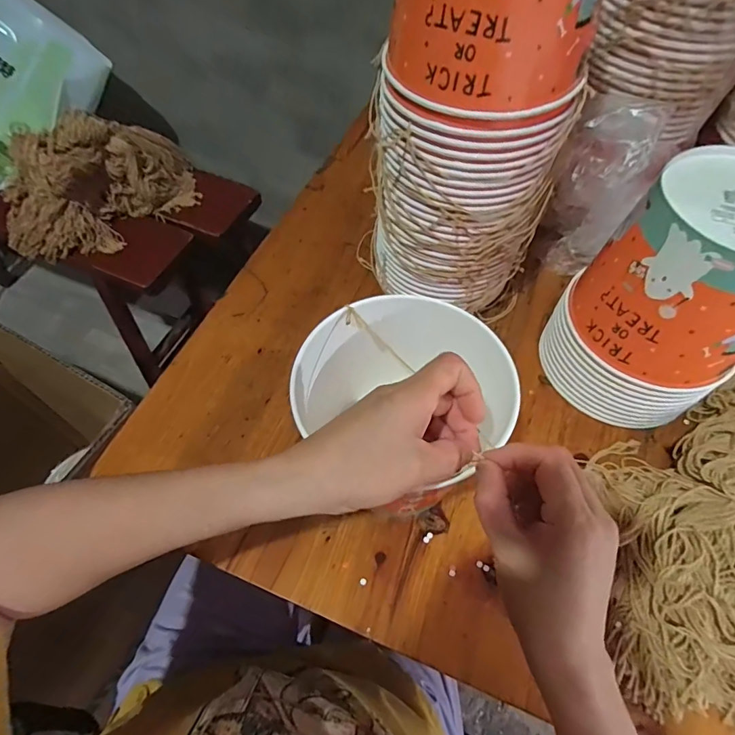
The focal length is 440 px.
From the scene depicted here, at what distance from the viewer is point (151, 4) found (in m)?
0.990

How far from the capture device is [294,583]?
0.368m

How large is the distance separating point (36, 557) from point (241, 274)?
0.394 meters

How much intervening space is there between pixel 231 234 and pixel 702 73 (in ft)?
2.635

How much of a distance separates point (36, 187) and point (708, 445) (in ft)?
3.420

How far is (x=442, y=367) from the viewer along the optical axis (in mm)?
260

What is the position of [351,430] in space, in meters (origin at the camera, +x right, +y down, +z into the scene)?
(-0.008, 0.034, 0.231)

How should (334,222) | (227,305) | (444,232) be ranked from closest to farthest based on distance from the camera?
(444,232) → (227,305) → (334,222)

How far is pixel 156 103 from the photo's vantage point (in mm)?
1119

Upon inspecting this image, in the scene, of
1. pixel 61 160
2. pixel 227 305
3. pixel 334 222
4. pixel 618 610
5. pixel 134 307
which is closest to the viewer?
pixel 618 610

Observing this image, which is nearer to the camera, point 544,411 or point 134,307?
point 544,411

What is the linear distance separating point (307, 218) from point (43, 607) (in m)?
0.511

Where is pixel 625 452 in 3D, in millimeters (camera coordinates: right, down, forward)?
(256, 86, 434)

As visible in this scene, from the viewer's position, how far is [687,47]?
1.372ft

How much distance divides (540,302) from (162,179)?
2.543ft

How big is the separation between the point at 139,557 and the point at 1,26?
109.0 centimetres

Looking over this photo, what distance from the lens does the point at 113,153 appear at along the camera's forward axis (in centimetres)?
82.3

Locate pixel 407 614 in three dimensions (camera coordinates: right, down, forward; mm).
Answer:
(33, 207, 353)

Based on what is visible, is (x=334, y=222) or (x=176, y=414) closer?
(x=176, y=414)

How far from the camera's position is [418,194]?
0.409 metres

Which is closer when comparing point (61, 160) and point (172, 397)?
point (172, 397)

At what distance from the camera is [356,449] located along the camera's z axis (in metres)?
0.227

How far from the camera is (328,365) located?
14.84 inches
